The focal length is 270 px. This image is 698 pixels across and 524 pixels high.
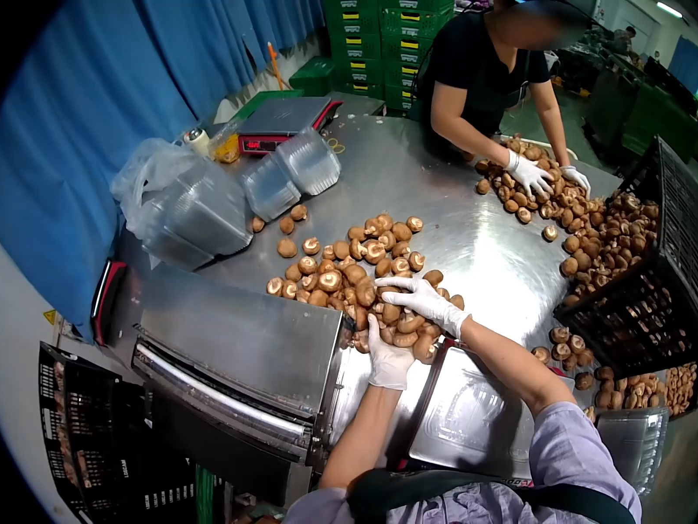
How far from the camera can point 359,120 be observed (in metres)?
0.884

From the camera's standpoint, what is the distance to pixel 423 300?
1.409 feet

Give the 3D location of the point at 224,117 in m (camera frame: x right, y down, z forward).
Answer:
(-0.885, -0.989, 1.516)

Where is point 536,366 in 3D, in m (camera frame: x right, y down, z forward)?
(0.261, 0.148, 0.289)

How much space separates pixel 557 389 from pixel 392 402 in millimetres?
256

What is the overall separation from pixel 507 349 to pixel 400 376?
173 millimetres

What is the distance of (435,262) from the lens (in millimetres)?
626

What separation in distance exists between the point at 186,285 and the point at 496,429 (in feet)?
2.243

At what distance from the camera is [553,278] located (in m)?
0.549

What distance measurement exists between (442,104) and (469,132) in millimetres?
104

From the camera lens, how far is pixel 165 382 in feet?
1.421

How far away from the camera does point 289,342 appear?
1.401 feet

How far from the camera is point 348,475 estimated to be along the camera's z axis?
0.314 metres

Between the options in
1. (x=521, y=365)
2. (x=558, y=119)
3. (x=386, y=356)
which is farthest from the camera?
(x=558, y=119)

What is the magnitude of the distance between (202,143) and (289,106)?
36.3 centimetres

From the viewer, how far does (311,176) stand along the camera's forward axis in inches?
27.66

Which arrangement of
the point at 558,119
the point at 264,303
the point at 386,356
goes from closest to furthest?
the point at 386,356 → the point at 264,303 → the point at 558,119

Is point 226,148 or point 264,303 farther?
point 226,148

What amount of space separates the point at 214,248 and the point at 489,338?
2.185 ft

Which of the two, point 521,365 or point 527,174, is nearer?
point 521,365

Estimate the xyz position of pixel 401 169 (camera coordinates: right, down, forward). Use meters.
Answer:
(0.152, -0.278, 0.757)

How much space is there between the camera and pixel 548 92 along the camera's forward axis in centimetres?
54.5

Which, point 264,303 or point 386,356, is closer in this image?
point 386,356
